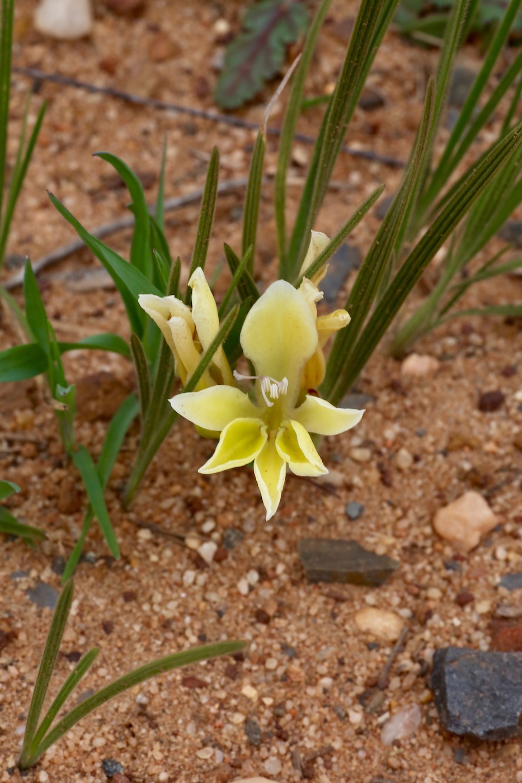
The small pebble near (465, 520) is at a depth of 28.3 cm.
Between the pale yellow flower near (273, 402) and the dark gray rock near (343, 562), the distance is 6.1 cm.
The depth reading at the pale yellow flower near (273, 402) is 22.9 cm.
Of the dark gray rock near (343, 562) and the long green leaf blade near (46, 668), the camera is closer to the long green leaf blade.
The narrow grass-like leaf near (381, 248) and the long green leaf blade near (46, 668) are 10.1 cm apart.
